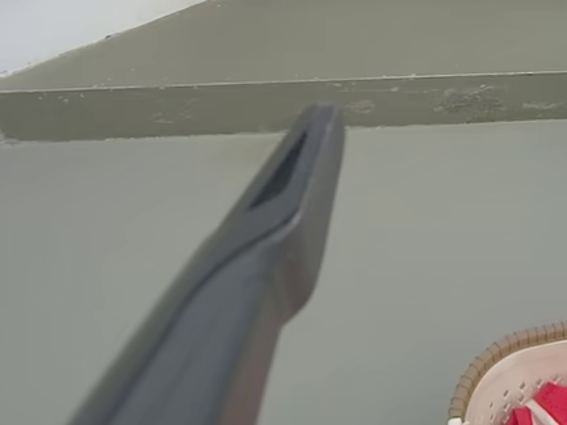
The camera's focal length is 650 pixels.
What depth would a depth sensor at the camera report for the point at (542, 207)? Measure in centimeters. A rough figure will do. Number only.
67

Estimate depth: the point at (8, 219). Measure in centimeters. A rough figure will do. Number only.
80

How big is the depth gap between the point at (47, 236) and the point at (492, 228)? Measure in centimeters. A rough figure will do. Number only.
10

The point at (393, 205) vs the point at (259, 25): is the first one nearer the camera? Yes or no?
yes

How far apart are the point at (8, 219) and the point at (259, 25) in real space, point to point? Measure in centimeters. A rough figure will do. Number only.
37

